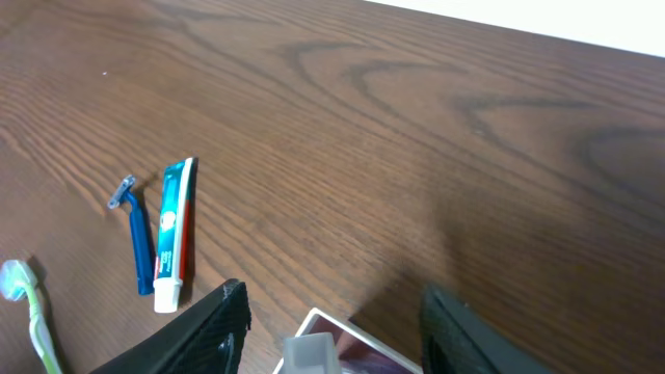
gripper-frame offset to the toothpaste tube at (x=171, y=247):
Left by 13.3 cm; down by 9.3 cm; forward by 16.1 cm.
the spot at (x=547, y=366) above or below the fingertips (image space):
Below.
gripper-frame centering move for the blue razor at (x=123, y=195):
Left by 20.1 cm; down by 7.2 cm.
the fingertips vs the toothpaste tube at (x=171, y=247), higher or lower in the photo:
Lower.
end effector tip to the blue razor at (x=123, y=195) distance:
30.4 cm.
